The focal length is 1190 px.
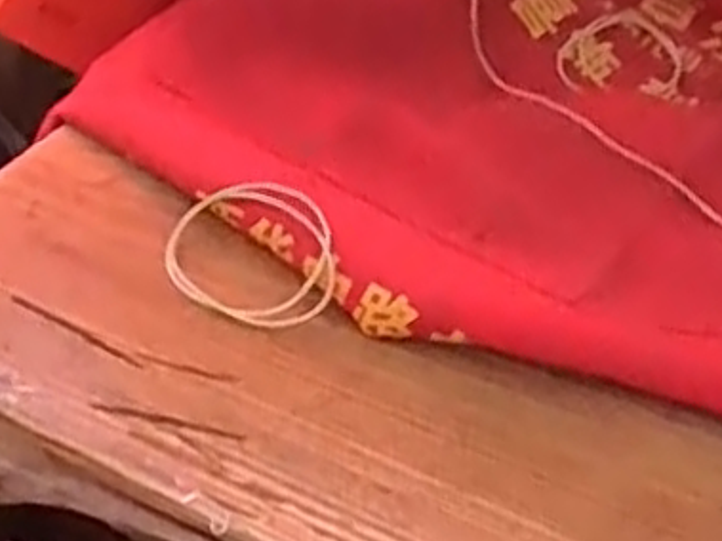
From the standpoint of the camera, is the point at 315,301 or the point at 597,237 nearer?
the point at 315,301

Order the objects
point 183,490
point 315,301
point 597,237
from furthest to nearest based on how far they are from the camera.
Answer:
point 597,237 → point 315,301 → point 183,490

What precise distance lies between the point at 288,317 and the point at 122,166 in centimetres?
10.3

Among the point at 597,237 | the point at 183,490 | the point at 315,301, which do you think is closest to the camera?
the point at 183,490

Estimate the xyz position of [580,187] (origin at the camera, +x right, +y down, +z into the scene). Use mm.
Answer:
(88, -33, 491)

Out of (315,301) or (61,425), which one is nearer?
(61,425)

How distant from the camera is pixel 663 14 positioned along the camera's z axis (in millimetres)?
612

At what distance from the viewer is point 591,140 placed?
1.677 feet

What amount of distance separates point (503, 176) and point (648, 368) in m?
0.105

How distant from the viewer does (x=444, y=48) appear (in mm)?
545

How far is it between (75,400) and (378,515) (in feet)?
0.345

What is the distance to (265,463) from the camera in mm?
380

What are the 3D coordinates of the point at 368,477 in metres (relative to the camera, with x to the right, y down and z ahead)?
(0.002, 0.066, 0.381)

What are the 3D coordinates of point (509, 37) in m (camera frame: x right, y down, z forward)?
(0.069, -0.109, 0.563)

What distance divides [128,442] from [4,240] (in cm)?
10.2

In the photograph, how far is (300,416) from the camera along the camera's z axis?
39.5cm

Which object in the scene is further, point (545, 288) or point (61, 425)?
point (545, 288)

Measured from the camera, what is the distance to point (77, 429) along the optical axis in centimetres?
37.8

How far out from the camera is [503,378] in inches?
16.49

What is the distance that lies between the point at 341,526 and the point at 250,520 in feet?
0.092

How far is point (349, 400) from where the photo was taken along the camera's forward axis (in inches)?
15.91

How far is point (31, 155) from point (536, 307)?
0.207m

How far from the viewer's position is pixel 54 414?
0.381 metres
